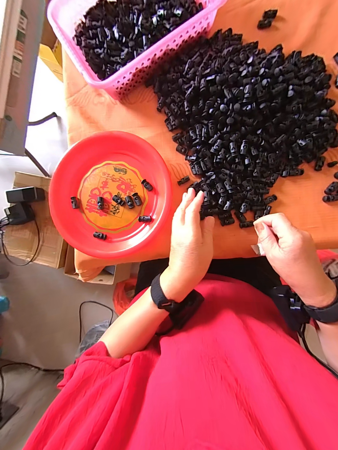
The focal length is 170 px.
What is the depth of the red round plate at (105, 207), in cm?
37.0
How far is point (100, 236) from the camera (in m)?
0.364
